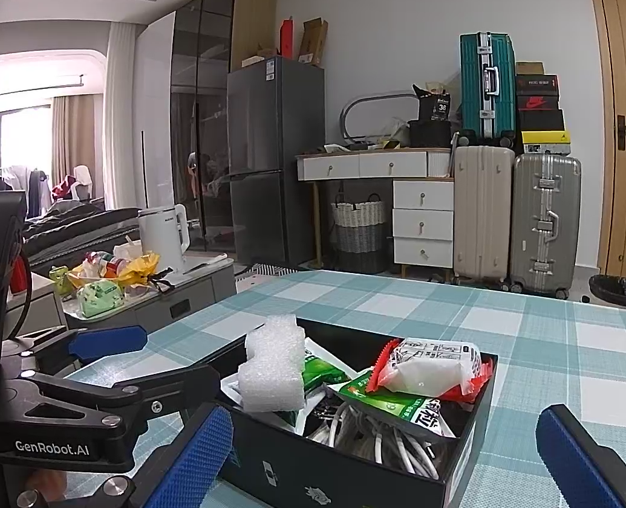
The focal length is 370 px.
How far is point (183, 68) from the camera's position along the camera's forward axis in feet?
9.226

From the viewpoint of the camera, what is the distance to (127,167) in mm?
3349

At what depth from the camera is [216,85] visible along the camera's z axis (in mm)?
2663

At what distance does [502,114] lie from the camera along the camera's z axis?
1619 millimetres

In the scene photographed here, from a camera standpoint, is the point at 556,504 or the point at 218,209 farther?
the point at 218,209

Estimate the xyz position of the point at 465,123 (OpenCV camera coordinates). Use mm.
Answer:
(756, -705, 1739)

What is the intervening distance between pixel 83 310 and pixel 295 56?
95.59 inches

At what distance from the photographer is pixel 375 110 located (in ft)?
7.672

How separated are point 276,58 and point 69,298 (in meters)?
1.893

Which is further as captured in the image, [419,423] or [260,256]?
[260,256]

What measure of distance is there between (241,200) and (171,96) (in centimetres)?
136.7

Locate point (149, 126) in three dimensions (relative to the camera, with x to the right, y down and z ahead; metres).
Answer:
(-1.608, -1.245, 3.184)

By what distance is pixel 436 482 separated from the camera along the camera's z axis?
0.117m

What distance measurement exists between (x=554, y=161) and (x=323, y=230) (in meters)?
1.526

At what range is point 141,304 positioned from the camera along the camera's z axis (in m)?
0.944

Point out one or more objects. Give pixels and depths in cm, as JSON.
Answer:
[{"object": "black box", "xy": [360, 497], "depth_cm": 14.1}, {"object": "red-and-white packet", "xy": [427, 369], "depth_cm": 17.3}]

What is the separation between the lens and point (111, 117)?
3103 mm

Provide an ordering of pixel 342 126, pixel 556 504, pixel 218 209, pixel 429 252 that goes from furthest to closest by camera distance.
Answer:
pixel 218 209
pixel 342 126
pixel 429 252
pixel 556 504
